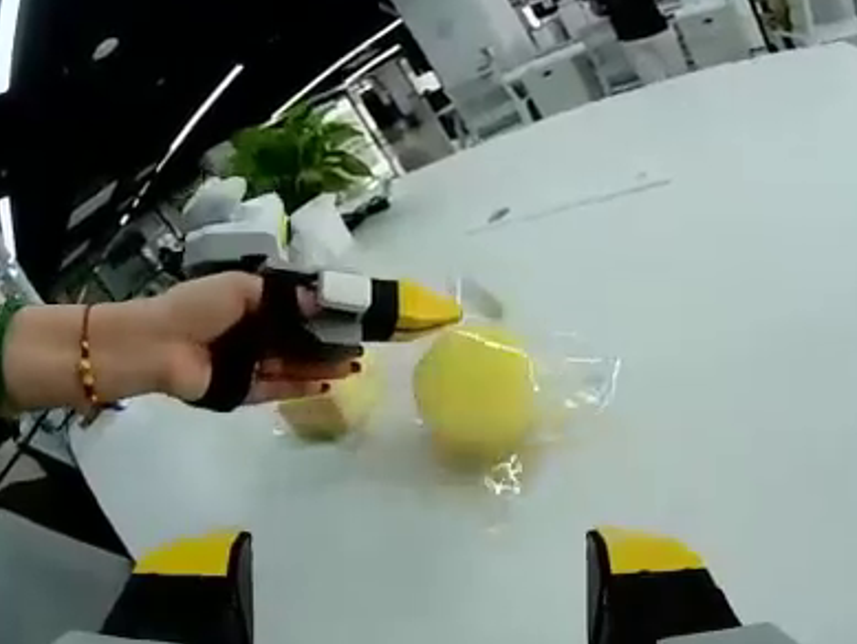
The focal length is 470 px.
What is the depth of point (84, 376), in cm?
21.0
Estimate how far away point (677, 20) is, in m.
2.015
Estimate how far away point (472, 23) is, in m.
4.493
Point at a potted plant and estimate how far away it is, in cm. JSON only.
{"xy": [298, 157], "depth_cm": 84.1}
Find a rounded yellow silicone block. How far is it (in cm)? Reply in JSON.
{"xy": [474, 378], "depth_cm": 26.3}
